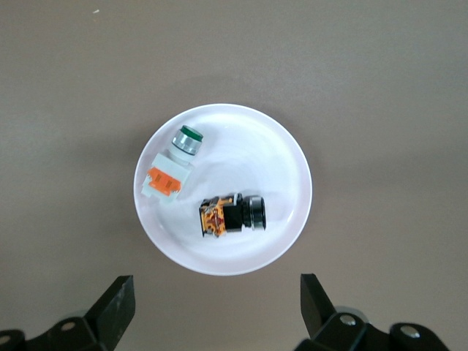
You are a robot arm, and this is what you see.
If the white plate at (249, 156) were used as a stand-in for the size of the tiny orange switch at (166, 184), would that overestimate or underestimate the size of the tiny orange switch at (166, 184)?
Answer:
Overestimate
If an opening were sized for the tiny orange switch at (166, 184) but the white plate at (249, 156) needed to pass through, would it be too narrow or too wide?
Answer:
Too narrow
